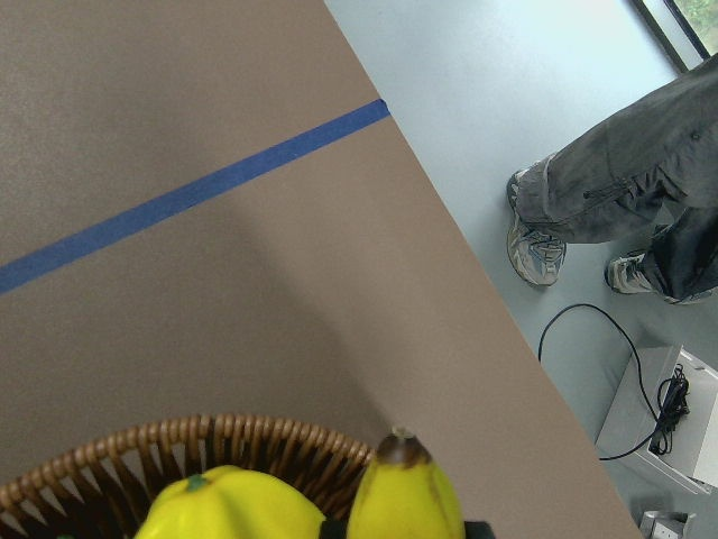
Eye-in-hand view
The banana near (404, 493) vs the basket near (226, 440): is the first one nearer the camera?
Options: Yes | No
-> Yes
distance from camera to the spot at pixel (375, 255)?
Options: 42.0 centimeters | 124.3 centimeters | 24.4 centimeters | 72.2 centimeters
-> 24.4 centimeters
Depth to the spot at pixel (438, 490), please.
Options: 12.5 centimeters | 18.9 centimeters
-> 12.5 centimeters
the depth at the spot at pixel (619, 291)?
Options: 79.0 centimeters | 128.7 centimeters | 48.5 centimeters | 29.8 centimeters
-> 128.7 centimeters
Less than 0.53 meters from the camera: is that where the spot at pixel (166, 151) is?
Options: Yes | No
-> Yes
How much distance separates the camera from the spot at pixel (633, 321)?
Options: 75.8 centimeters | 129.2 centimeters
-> 129.2 centimeters
